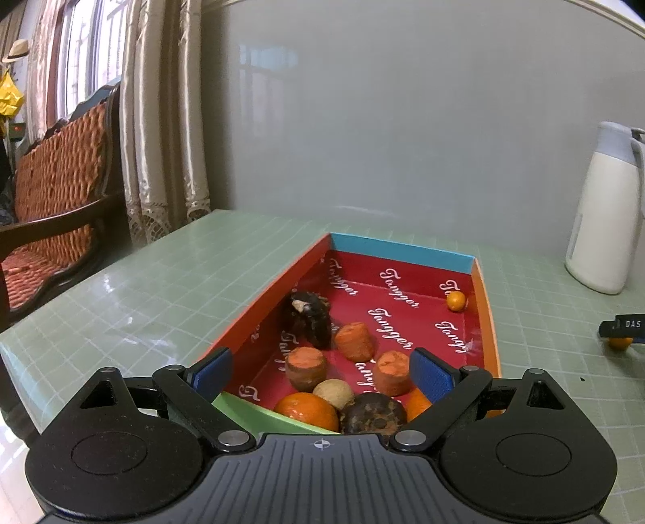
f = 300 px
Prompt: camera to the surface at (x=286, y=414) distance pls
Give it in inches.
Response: 5.9 inches

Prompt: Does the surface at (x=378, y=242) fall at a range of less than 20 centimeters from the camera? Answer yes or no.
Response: no

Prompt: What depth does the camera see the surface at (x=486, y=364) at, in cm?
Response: 17.1 centimeters

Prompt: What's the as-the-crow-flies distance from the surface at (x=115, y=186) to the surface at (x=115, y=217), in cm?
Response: 8.5 centimeters

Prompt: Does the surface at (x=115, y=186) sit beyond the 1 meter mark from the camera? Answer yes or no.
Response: no

